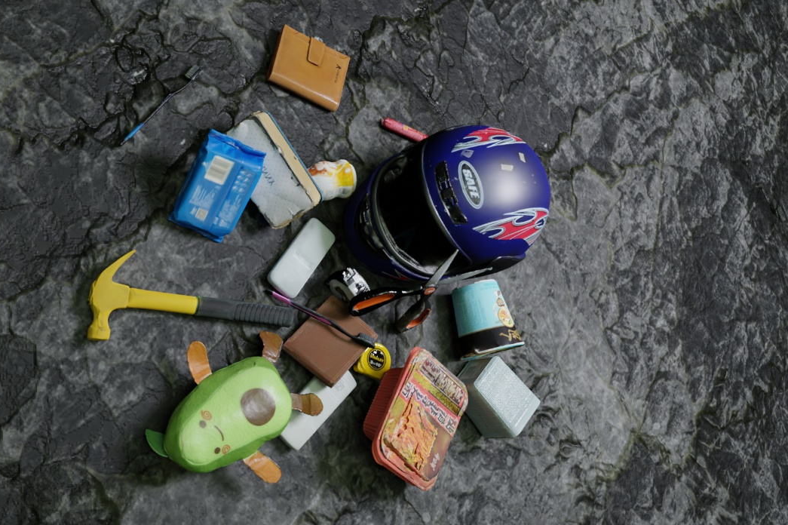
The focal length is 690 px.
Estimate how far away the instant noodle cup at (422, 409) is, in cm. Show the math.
Edge pixels: (437, 360), (391, 472)
Actual size ≈ 18.9 cm
Size in pixels = √((437 − 391)² + (472 − 360)²) = 121 px
Depth = focal length × actual size ÷ size in pixels = 690 × 18.9 ÷ 121 = 107.8 cm
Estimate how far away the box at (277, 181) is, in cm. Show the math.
Edge pixels: (238, 122), (300, 217)
Actual size ≈ 17.1 cm
Size in pixels = √((300 − 238)² + (217 − 122)²) = 113 px
Depth = focal length × actual size ÷ size in pixels = 690 × 17.1 ÷ 113 = 104.4 cm
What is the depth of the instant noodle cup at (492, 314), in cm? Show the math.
Edge pixels: (475, 282), (493, 353)
Actual size ≈ 12.6 cm
Size in pixels = √((493 − 475)² + (353 − 282)²) = 73 px
Depth = focal length × actual size ÷ size in pixels = 690 × 12.6 ÷ 73 = 119.1 cm
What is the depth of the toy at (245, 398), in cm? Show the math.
Edge pixels: (268, 331), (197, 472)
Actual size ≈ 22.1 cm
Size in pixels = √((268 − 197)² + (472 − 331)²) = 158 px
Depth = focal length × actual size ÷ size in pixels = 690 × 22.1 ÷ 158 = 96.5 cm
